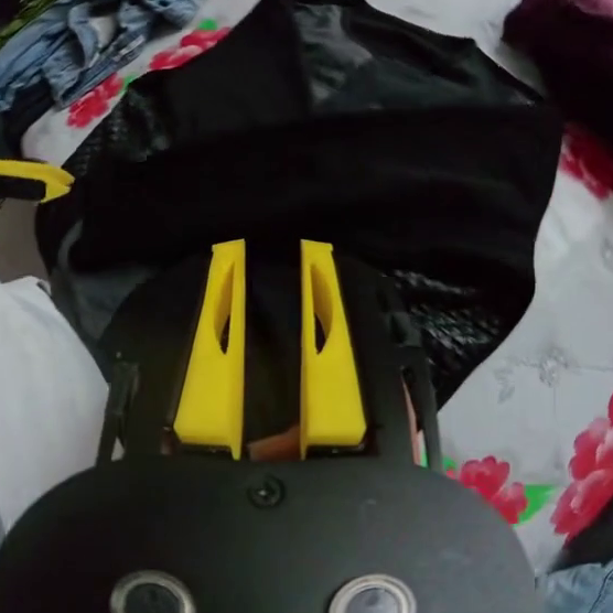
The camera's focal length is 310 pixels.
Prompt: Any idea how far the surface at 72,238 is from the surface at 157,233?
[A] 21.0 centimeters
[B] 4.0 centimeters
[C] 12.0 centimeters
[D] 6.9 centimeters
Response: C

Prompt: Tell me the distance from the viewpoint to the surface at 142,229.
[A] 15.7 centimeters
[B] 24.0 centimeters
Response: B

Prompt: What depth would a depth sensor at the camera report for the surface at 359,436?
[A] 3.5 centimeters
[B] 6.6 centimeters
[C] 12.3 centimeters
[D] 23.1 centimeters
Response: B

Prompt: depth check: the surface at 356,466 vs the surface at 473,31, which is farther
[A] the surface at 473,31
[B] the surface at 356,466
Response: A

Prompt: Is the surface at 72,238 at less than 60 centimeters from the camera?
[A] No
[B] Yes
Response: B

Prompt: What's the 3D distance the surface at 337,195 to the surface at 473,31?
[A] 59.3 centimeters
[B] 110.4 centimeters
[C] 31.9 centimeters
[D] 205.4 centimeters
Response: C

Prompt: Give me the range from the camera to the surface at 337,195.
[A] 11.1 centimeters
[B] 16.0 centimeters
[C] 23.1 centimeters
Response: C

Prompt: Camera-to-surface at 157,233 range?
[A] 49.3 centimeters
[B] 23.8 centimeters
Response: B

